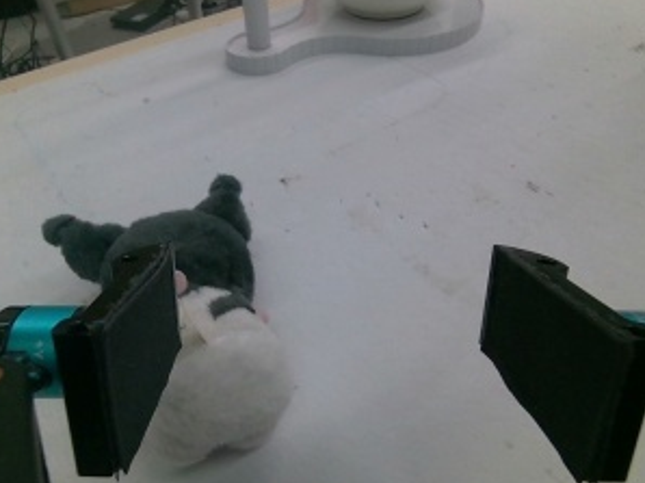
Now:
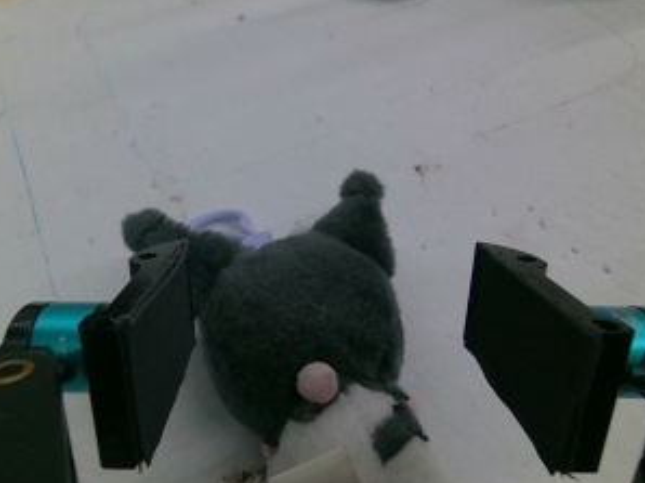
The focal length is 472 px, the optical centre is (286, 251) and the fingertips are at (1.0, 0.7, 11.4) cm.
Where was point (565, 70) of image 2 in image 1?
[393, 103]
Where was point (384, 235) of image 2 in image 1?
[240, 212]
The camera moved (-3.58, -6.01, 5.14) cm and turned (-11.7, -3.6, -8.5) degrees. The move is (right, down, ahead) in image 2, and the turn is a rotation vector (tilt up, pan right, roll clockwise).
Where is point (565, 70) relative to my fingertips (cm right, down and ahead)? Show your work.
Same point in image 1: (393, 103)
Lens distortion: small
Without the rotation = (393, 103) rotated by (11.7, 3.6, 8.5) degrees = (467, 7)
Parallax in x = 467 - 565 = -98 px
Pixels from centre = 467 - 286 = 181 px
Depth = (focal length · move right - pixels from centre · move ahead) / parallax = (472 · (-3.58) - 181 · 5.14) / (-98) = (-1689.76 - 930.34) / (-98) = -2620.1 / (-98) = 26.7 cm
Right of the camera ≈ 16.0 cm
Down from the camera ≈ -10.4 cm
Offset = (right, down, depth) - fingertips = (16.0, -10.4, 26.7) - (1.0, 0.7, 11.4) = (15.0, -11.1, 15.3) cm
Between the fingers? no
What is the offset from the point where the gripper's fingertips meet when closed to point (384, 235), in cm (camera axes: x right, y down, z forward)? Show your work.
Same point in image 1: (240, 212)
Lens distortion: small
Without the rotation = (240, 212) rotated by (11.7, 3.6, 8.5) degrees = (282, 108)
Parallax in y = 108 - 235 = -127 px
Pixels from centre = 108 - 251 = -143 px
Depth = (focal length · move down - pixels from centre · move ahead) / parallax = (472 · (-6.01) - (-143) · 5.14) / (-127) = (-2836.72 - (-735.02)) / (-127) = -2101.7 / (-127) = 16.5 cm
Right of the camera = (x - centre x) · depth / focal length = (384 - 286) · 16.5 / 472 = 3.4 cm
Down from the camera = (y - centre y) · depth / focal length = (235 - 251) · 16.5 / 472 = -0.6 cm
Offset = (right, down, depth) - fingertips = (3.4, -0.6, 16.5) - (1.0, 0.7, 11.4) = (2.4, -1.3, 5.1) cm
Between the fingers? no
